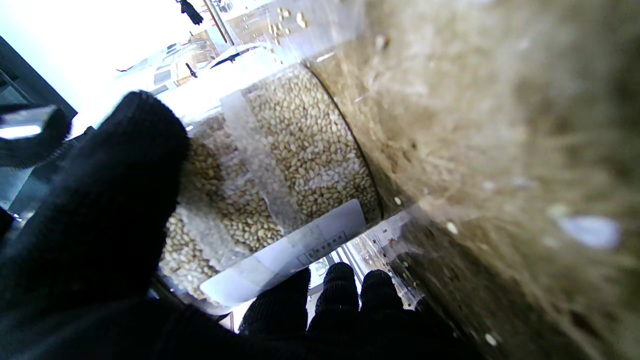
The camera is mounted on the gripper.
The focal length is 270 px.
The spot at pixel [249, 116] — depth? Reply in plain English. Its depth is about 3.8 in.
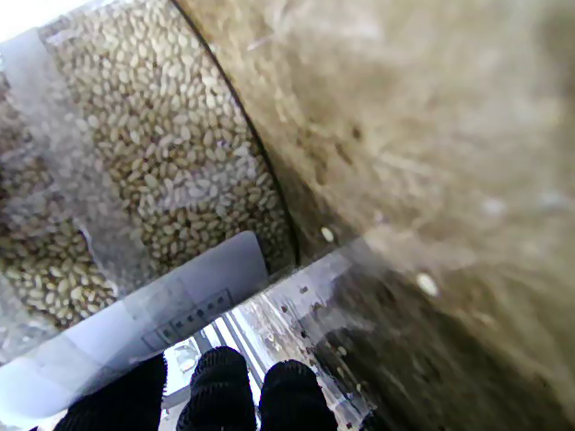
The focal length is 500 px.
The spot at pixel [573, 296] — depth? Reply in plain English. Its depth is about 1.7 in.
